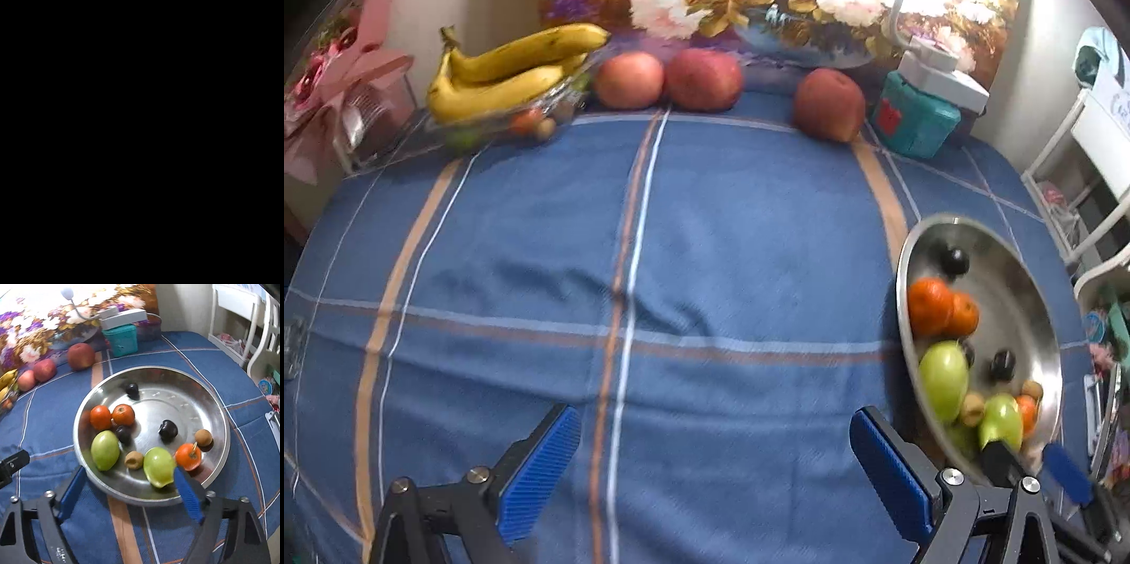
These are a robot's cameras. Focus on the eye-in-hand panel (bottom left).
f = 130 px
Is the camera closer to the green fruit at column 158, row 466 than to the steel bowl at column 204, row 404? Yes
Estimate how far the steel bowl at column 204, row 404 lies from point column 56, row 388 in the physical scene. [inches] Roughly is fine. 14 in or so.
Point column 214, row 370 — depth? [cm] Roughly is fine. I'd estimate 29 cm.
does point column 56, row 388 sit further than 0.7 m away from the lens No
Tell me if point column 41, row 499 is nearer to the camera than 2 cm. No
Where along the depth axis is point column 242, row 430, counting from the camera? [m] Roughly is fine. It's 0.20 m away.
